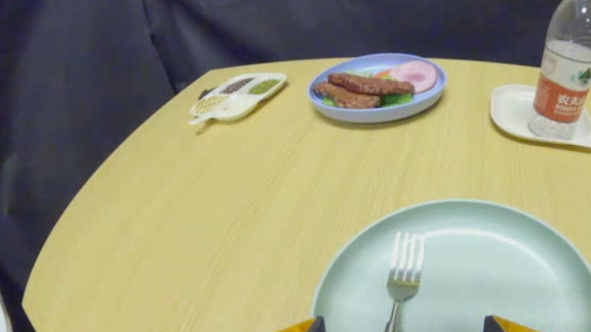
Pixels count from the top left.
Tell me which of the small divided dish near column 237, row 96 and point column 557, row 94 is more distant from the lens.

The small divided dish near column 237, row 96.

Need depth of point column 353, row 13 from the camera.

61.5 centimetres.

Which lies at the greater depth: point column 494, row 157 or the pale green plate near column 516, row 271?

Point column 494, row 157.

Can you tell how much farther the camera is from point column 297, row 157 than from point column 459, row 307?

20.1 centimetres.

